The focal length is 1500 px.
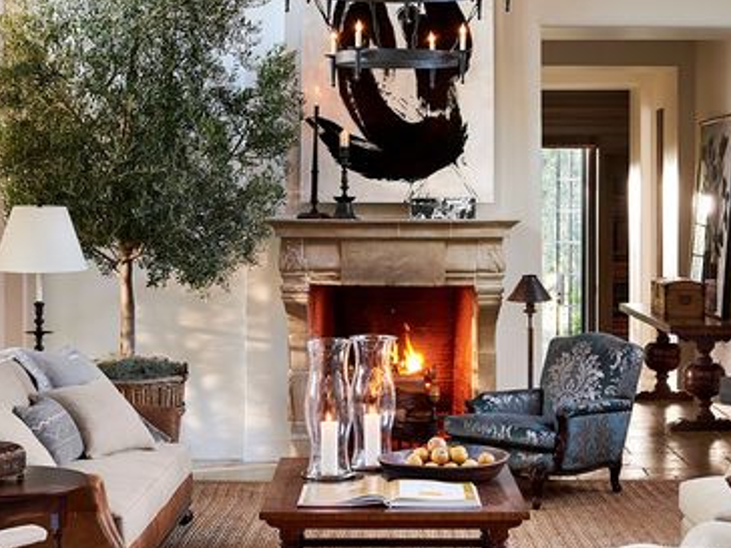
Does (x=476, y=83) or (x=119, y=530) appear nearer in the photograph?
(x=119, y=530)

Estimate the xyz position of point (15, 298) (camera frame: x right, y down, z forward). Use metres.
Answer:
(-2.12, 0.14, 9.20)

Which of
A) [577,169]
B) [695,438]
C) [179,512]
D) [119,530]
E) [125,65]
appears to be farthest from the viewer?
[577,169]

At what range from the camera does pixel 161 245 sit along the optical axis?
8283 millimetres

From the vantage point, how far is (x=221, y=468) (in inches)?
355

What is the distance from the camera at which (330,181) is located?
899 centimetres

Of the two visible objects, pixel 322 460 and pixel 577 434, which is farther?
pixel 577 434

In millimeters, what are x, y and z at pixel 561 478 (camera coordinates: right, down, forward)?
(1112, 1161, 8537)

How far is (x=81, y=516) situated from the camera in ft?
17.2

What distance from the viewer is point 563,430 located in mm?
7572

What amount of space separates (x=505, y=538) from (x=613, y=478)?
2.55 m

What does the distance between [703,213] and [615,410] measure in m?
3.89

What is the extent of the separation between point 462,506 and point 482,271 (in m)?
3.44

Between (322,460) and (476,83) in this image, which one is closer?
(322,460)

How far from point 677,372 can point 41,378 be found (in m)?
7.37

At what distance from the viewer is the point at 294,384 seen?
9.01 metres

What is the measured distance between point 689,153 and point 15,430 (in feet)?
26.0

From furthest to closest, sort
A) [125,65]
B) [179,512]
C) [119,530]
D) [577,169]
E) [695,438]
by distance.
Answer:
[577,169], [695,438], [125,65], [179,512], [119,530]

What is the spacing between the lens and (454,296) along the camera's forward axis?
9.55m

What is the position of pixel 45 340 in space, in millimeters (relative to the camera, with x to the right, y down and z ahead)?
(-1968, 405, 9368)

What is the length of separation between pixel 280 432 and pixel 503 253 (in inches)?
70.2

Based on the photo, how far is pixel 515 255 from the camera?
9323mm

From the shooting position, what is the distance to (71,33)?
27.3 ft
